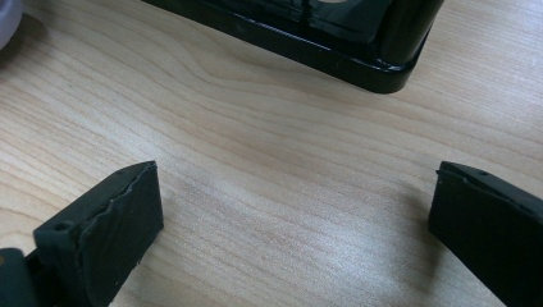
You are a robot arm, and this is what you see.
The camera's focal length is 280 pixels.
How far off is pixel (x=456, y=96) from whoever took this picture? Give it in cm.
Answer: 11.9 cm
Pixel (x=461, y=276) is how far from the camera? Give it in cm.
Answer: 8.8 cm
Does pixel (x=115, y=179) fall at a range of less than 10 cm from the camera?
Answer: Yes
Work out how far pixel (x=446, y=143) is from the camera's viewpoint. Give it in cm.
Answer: 10.9 cm
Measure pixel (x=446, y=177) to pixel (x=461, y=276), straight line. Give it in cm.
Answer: 3.5 cm
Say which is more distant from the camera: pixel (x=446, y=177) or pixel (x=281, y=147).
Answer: Pixel (x=281, y=147)
